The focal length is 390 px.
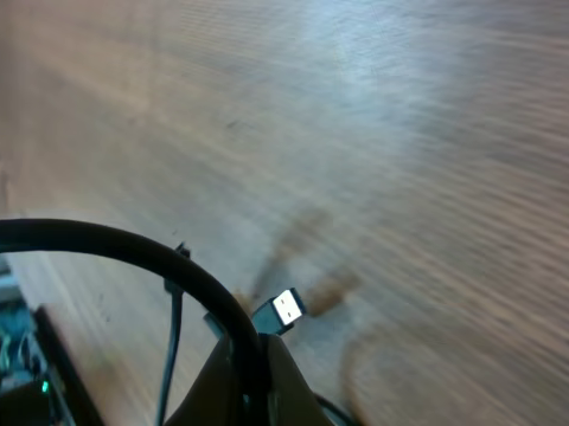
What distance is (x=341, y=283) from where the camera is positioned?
0.164m

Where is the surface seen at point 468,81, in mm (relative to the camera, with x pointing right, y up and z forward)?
(56, 40, 122)

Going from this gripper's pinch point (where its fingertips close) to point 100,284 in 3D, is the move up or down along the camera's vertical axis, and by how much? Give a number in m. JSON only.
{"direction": "down", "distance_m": 0.035}

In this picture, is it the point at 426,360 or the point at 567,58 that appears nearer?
the point at 567,58

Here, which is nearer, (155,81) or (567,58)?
(567,58)

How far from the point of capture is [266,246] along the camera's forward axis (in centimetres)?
19.3

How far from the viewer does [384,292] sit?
0.151 metres

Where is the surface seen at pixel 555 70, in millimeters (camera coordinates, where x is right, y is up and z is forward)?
(72, 38, 107)

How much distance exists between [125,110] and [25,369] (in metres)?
0.448

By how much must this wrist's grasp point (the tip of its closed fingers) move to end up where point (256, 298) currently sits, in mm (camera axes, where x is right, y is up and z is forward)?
(-7, -11, 108)

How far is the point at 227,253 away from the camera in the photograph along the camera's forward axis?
0.216 meters

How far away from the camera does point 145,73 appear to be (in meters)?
0.250

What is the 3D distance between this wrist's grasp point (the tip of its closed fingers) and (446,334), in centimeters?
7.7

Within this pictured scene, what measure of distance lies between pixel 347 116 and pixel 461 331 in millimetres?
87

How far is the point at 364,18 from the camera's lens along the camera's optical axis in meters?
0.141

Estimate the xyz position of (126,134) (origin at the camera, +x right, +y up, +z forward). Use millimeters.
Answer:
(-120, 60, 281)

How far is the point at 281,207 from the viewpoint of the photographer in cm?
18.2

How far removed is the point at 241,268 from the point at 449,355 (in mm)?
109

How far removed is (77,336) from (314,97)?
16.94 inches

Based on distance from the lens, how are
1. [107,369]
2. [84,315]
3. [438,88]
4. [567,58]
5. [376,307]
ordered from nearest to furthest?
[567,58], [438,88], [376,307], [107,369], [84,315]

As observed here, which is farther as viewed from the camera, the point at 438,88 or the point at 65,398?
the point at 65,398

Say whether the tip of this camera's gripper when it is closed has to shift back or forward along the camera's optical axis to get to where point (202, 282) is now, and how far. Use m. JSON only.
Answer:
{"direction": "back", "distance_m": 0.019}

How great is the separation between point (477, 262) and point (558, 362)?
34 millimetres

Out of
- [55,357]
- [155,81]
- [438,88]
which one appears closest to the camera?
[438,88]

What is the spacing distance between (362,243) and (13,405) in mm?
474

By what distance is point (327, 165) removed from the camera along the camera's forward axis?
161 millimetres

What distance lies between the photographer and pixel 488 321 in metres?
0.127
